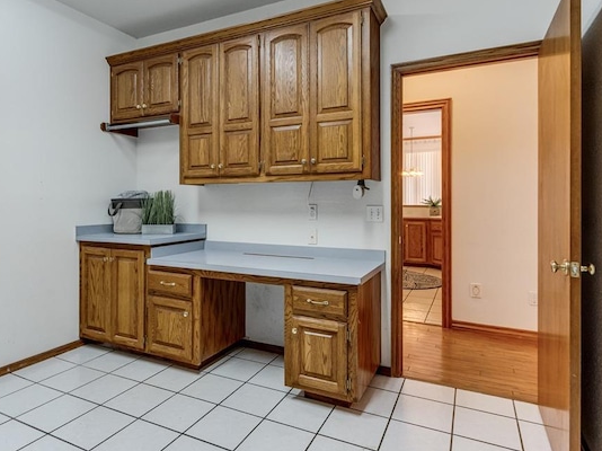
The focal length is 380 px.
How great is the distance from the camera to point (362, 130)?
2371 millimetres

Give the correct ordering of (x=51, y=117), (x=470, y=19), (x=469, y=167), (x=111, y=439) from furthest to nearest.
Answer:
1. (x=469, y=167)
2. (x=51, y=117)
3. (x=470, y=19)
4. (x=111, y=439)

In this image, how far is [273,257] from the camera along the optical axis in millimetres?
2844

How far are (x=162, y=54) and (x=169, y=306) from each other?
199 centimetres

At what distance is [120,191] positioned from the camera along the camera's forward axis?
3434mm

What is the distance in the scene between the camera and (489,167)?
3506 millimetres

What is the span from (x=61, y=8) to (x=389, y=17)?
252 cm

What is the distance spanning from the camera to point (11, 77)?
2553 mm

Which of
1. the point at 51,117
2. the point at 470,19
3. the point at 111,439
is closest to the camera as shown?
the point at 111,439

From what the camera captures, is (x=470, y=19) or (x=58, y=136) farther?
(x=58, y=136)

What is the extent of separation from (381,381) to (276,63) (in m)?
2.27

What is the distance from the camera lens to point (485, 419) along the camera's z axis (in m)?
2.19

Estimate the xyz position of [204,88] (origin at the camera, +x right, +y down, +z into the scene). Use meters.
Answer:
(-0.73, -1.04, 2.82)

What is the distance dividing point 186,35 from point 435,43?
7.01 feet

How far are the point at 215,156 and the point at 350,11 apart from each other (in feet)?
4.35

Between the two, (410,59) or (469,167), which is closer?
(410,59)

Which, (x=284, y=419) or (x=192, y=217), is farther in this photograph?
(x=192, y=217)

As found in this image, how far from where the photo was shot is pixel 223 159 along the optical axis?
9.13ft

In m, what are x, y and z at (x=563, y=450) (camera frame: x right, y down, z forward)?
(1.09, 0.93, 1.69)

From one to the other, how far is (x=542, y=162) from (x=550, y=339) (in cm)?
92

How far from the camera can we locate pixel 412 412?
2.26 metres

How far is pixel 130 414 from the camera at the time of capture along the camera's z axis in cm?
215

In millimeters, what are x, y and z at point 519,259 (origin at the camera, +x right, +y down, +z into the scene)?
(1877, 290, 3422)
